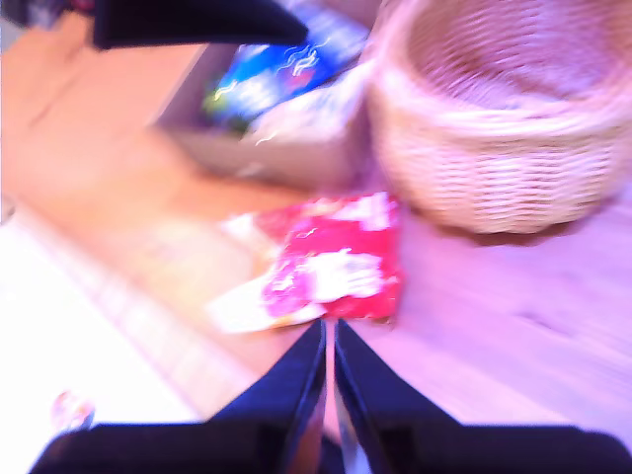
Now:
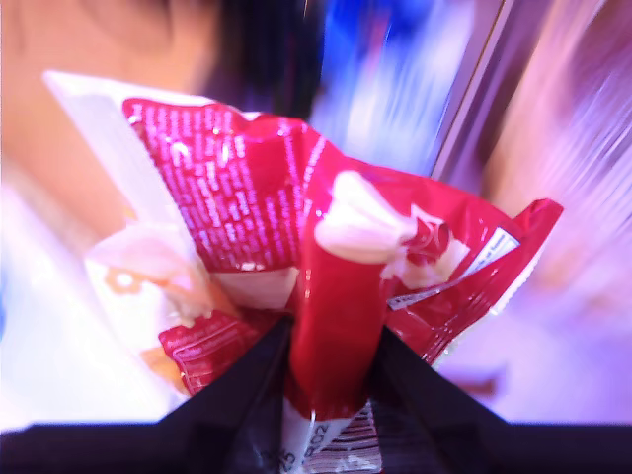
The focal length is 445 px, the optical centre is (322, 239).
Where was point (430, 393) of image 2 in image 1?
on the gripper
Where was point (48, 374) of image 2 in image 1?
[17, 357]
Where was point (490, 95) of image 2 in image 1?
hidden
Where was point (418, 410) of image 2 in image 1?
on the gripper
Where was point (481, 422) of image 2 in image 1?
on the gripper
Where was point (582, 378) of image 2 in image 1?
[496, 300]
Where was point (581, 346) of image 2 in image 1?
[492, 272]
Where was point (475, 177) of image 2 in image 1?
hidden
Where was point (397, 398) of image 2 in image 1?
on the gripper
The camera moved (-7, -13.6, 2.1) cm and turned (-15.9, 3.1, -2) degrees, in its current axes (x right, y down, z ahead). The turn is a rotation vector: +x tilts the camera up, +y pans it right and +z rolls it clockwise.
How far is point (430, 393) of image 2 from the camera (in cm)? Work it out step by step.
Same point in image 1: it moves with the camera, so can't triangulate
Depth by eye ≈ 8.8 cm
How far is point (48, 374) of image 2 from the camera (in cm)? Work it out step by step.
Same point in image 1: (17, 357)
Lens distortion: small
Without the rotation = (17, 357) rotated by (15.9, -3.1, 2) degrees = (-11, 222)
Shift in y = 222 − 374 = -152 px
Pixels from centre = 222 − 239 = -17 px
Depth = (focal length × move down − pixels from centre × move ahead) / shift = (445 × (-13.6) − (-17) × 2.1) / (-152) = (-6052 − (-35.7)) / (-152) = -6016.3 / (-152) = 39.6 cm
